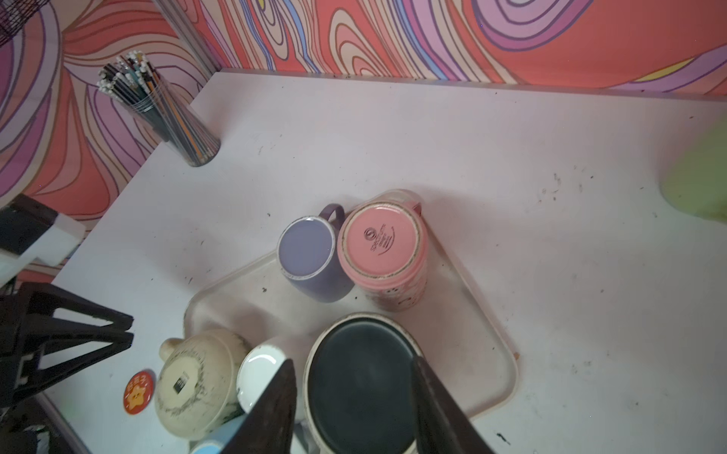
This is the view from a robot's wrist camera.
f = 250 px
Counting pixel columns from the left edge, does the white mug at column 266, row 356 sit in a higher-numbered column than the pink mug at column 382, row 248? no
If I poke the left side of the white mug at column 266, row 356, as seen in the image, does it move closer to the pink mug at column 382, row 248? yes
